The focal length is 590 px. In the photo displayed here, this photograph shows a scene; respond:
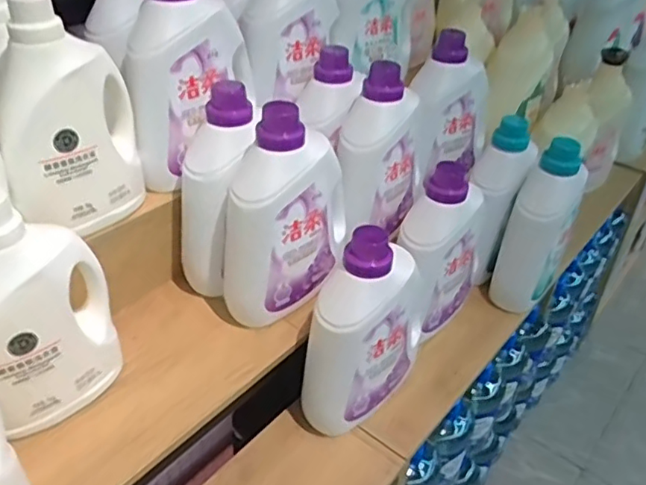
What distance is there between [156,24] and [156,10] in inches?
0.84

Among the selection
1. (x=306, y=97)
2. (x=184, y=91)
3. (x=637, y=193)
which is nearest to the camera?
(x=184, y=91)

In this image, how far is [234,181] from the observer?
0.817 metres

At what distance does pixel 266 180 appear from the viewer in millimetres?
793

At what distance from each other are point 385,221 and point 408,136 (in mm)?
151

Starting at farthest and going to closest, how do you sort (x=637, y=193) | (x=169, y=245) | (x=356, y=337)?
(x=637, y=193), (x=169, y=245), (x=356, y=337)

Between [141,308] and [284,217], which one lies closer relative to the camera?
[284,217]

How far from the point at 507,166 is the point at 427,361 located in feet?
1.429

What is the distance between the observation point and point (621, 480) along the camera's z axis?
166.6 centimetres

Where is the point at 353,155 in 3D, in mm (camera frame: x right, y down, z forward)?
(49, -142, 972)

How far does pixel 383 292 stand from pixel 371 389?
7.27 inches

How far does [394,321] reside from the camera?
2.784ft

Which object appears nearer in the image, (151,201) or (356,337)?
(356,337)

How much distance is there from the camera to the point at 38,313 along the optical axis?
67.8 centimetres

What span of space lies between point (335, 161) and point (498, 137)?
0.400 metres

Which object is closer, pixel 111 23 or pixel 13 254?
pixel 13 254

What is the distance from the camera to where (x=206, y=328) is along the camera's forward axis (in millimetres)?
914

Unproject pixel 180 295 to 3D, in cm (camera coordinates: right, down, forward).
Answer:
(-23.6, 8.7, 98.6)

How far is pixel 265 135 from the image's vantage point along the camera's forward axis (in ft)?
2.653

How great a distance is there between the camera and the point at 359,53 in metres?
1.230

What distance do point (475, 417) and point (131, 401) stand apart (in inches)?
26.17

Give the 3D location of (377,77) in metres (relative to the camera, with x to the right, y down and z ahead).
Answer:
(0.088, -0.270, 0.970)

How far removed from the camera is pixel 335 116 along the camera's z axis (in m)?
1.060
